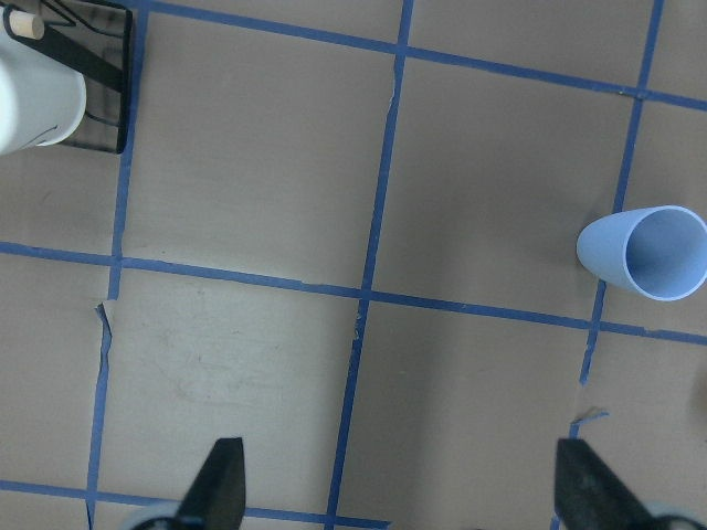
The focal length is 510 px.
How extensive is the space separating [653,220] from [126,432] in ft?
1.774

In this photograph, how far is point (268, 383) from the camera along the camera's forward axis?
20.01 inches

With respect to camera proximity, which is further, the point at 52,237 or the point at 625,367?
the point at 625,367

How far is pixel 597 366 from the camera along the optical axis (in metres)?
0.532

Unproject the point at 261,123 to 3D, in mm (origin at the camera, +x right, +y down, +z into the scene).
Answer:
(-90, -136, 483)

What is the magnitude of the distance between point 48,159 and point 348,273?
0.977 ft

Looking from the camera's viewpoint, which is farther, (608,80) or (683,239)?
(608,80)

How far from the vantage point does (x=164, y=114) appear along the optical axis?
0.475 metres

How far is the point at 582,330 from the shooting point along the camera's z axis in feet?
1.728

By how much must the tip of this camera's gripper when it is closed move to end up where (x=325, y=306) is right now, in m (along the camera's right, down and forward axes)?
(-0.043, -0.019, 0.344)

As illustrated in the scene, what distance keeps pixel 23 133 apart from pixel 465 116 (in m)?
0.367

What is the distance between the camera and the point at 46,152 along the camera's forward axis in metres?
0.471

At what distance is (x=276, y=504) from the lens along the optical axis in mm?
522

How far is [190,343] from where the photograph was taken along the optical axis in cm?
49.9

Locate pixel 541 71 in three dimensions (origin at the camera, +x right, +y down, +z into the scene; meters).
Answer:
(0.180, -0.190, 0.497)

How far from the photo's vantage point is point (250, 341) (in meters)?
0.503

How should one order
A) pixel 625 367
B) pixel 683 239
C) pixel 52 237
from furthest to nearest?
pixel 625 367
pixel 52 237
pixel 683 239

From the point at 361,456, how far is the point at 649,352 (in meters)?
0.318

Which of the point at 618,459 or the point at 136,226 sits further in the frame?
the point at 618,459

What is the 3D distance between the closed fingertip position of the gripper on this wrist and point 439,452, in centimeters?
39.8

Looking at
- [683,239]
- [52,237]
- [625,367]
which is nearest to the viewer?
[683,239]

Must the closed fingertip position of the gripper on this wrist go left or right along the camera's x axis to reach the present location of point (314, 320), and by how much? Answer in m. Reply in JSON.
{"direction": "left", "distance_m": 0.054}

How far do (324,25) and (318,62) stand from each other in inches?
1.31

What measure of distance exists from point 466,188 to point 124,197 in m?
0.327

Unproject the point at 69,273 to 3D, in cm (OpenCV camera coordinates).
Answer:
(-27.2, 0.6, 48.4)

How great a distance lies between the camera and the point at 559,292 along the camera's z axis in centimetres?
52.1

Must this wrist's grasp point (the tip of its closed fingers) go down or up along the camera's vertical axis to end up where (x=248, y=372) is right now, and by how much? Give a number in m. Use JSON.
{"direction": "down", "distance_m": 0.047}
